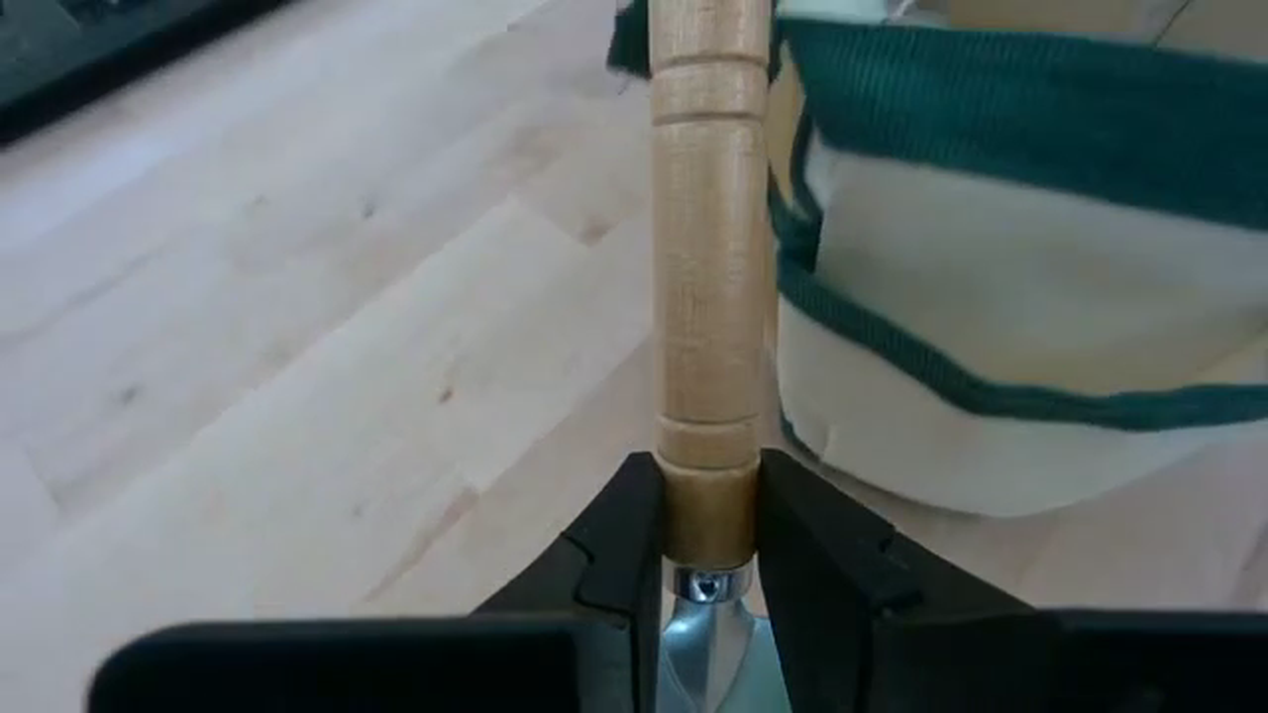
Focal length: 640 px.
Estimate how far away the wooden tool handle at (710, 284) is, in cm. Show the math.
True size ≈ 1.5 cm
Opposite edges: (656, 284), (763, 284)
Size in the image = 763 - 656 = 107 px
Distance = focal length * true size / size in the image = 640 * 1.5 / 107 = 9.0 cm
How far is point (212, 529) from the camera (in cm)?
20.6
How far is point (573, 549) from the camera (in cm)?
7.1
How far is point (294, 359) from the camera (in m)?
0.238
